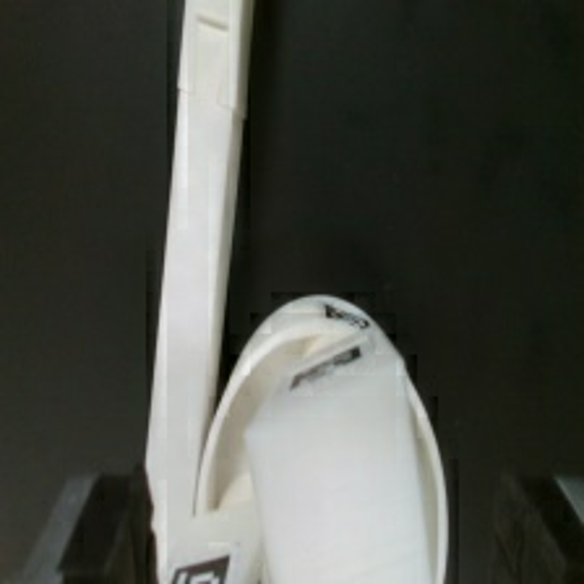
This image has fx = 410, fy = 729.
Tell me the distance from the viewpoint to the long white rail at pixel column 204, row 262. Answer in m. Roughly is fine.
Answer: About 0.16m.
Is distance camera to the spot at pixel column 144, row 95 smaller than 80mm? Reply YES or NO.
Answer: NO
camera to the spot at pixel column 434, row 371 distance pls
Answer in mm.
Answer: 191mm or so.
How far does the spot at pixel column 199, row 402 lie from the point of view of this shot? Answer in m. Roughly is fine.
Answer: I'd say 0.16m.
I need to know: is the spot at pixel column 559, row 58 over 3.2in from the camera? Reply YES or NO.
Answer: YES
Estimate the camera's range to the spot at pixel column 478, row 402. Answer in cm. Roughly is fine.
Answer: Around 19cm.
